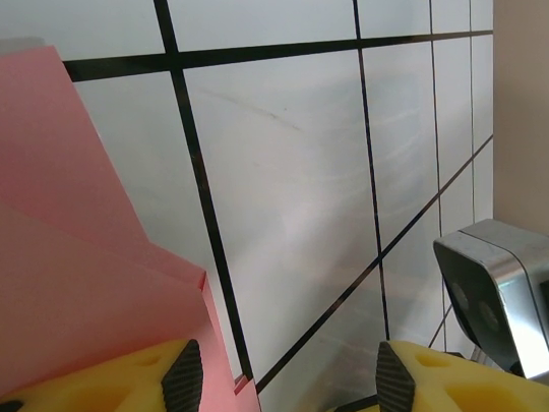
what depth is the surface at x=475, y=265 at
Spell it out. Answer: One hundred twenty-three millimetres
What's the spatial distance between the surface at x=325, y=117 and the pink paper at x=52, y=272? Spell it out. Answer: One hundred eight millimetres
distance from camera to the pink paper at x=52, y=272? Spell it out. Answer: Seventy-five millimetres
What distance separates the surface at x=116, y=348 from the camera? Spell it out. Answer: Eighty-five millimetres
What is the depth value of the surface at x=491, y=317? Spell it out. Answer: One hundred twenty-five millimetres
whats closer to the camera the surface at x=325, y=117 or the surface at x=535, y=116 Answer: The surface at x=325, y=117
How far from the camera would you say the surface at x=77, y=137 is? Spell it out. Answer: Seventy-nine millimetres
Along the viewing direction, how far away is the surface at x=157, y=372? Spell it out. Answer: Seventy-four millimetres
